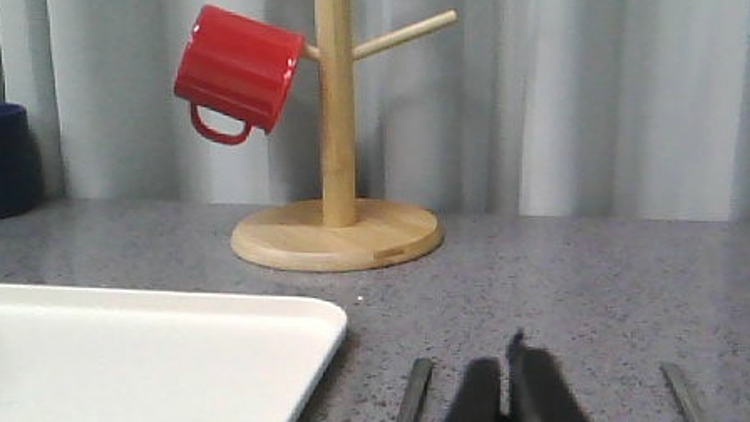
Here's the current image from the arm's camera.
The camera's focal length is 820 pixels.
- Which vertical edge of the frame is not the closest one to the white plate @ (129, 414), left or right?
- right
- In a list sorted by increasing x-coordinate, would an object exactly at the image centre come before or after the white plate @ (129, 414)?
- after
